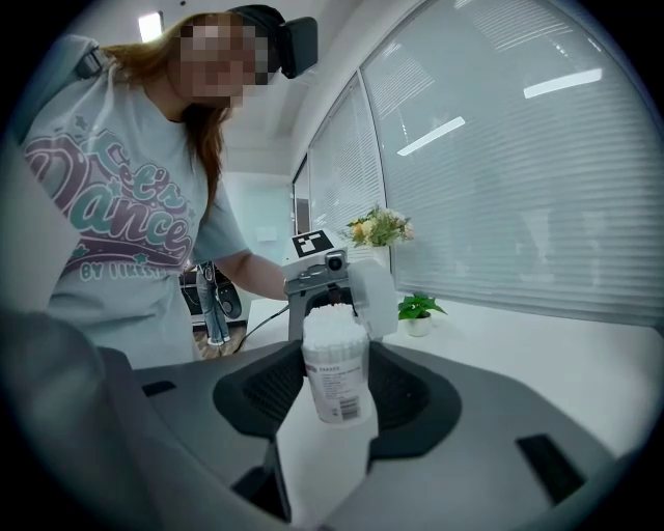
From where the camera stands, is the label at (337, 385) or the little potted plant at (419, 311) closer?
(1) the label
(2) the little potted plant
1

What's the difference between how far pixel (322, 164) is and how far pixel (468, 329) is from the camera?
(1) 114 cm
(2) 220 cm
1

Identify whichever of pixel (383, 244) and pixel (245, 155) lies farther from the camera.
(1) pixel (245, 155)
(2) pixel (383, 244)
1

